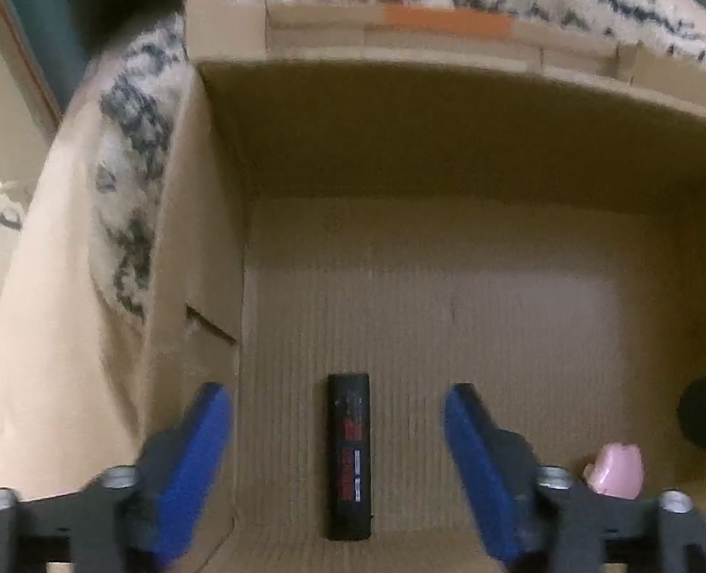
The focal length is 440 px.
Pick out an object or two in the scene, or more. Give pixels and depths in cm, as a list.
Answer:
- open cardboard box (213, 188): 16.3 cm

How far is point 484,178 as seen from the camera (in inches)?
8.36

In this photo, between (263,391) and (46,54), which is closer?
(263,391)

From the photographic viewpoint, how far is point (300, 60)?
0.446ft

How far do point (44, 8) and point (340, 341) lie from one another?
425 millimetres

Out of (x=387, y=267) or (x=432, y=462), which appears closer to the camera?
(x=432, y=462)

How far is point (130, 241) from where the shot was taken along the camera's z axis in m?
0.20

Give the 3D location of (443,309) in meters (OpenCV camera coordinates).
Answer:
(0.046, 0.012, 0.220)

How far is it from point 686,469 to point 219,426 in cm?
26.5

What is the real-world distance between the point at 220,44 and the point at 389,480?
0.679ft

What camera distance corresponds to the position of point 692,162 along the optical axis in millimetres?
177

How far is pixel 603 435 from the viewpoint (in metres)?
0.20

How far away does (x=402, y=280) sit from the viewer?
223mm

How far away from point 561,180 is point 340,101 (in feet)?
0.42

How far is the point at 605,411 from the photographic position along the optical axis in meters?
0.21

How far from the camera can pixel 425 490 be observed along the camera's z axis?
0.632ft

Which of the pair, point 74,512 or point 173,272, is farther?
point 173,272

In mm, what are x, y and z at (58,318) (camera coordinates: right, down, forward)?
(-183, 21, 231)
